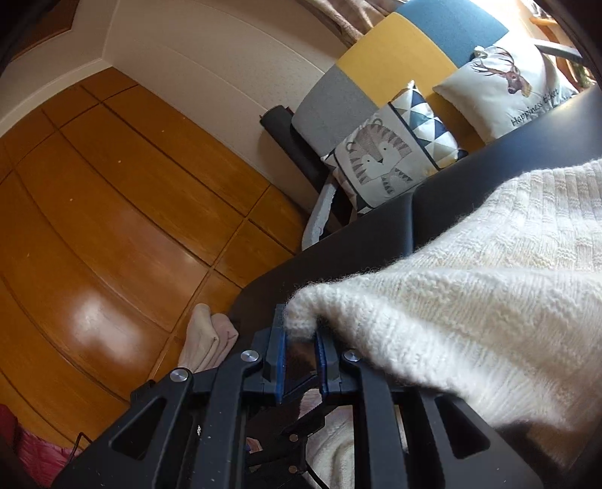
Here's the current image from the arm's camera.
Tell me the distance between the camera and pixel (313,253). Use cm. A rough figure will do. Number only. 64
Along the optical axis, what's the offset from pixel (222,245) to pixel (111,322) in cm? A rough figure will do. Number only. -48
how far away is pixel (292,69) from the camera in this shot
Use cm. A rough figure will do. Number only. 93
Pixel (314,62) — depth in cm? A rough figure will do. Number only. 87
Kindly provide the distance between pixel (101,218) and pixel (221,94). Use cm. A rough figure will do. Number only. 98
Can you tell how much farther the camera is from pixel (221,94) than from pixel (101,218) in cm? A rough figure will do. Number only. 35
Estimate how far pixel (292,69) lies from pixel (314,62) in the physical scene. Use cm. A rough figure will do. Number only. 12
